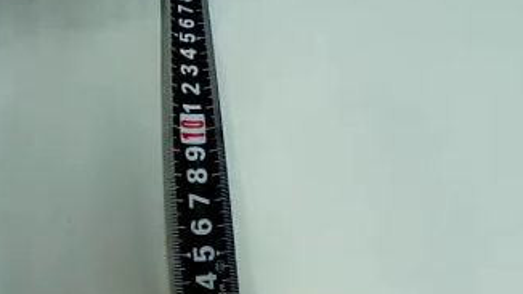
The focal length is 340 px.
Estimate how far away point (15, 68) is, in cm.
16.3
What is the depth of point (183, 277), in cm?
11.4
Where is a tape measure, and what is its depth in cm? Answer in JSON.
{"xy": [202, 253], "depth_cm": 11.6}
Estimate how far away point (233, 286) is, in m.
0.115
